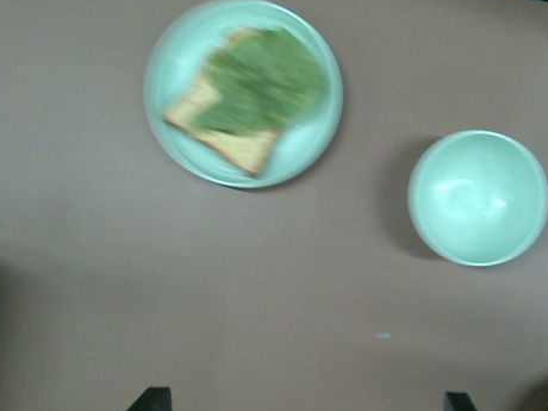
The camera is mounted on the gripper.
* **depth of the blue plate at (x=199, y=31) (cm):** 49.7
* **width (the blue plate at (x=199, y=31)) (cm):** 21.9
